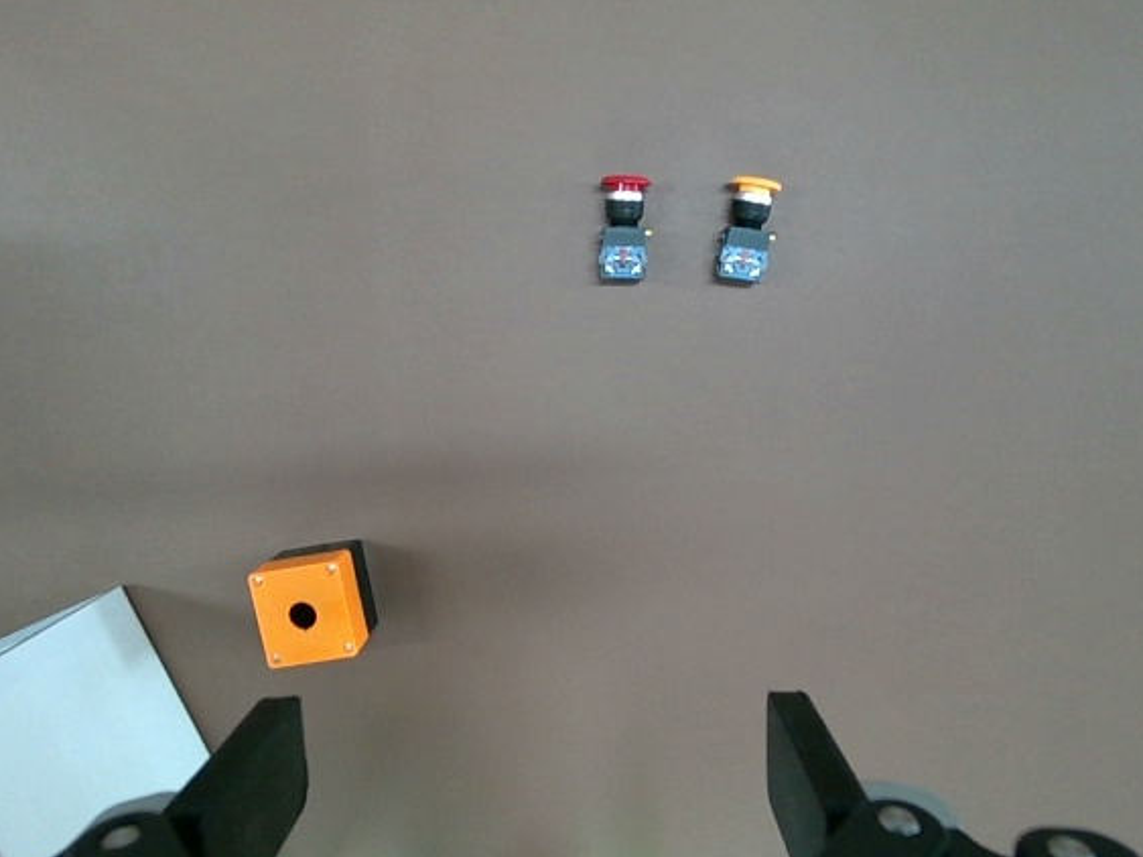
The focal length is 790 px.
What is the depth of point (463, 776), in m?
0.691
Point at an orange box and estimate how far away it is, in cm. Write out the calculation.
Position in the image: (313, 602)
Edge pixels: (257, 616), (373, 593)
Size in the image = sqrt((373 - 257)^2 + (616 - 593)^2) = 118 px
Actual size: about 8.9 cm
Depth = focal length * actual size / size in the image = 790 * 8.9 / 118 = 59.6 cm
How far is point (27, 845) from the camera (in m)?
0.482
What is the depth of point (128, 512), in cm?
65.9
